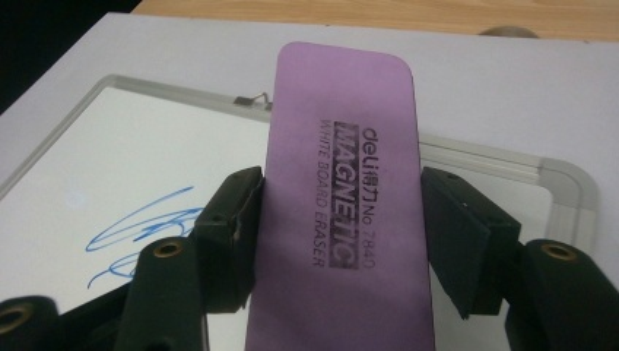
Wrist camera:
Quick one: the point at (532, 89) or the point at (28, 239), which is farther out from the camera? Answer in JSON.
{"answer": "point at (28, 239)"}
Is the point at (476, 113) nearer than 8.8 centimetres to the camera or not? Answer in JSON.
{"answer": false}
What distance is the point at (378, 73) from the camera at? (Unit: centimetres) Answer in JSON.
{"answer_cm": 10.3}
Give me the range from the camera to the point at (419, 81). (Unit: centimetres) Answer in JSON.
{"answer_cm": 23.7}
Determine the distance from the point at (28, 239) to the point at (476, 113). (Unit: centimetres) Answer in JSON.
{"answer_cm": 36.5}
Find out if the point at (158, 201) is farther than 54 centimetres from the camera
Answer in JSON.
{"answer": false}
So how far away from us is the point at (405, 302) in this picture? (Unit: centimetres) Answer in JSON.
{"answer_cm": 8.0}
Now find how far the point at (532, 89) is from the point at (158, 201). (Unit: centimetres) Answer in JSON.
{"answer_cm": 27.4}
